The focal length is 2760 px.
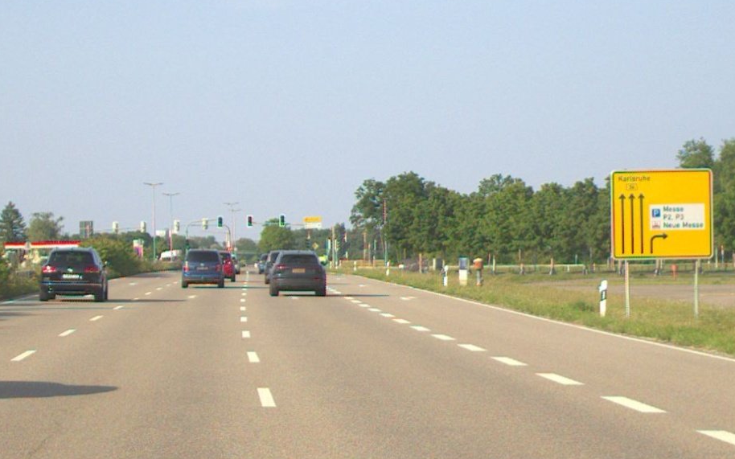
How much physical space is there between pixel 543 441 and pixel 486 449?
1116 millimetres

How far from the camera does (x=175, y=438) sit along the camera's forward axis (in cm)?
2303

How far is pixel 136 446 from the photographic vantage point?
21911 mm

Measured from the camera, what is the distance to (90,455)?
21.0 m

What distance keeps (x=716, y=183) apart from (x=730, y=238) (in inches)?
54.4

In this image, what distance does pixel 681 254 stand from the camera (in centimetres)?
6853

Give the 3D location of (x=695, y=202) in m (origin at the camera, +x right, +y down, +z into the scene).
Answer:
(8.14, -0.65, 68.45)

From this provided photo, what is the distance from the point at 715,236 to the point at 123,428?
150ft

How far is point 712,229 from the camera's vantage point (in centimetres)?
6846

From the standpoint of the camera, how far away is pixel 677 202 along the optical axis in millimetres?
68449

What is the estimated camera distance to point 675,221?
68470mm

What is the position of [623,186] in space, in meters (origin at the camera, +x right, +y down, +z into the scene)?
(6.37, -1.08, 68.55)

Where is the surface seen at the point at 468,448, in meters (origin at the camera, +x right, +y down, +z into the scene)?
(0.81, 1.75, 21.99)

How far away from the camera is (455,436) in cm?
2364

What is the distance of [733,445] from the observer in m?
22.7
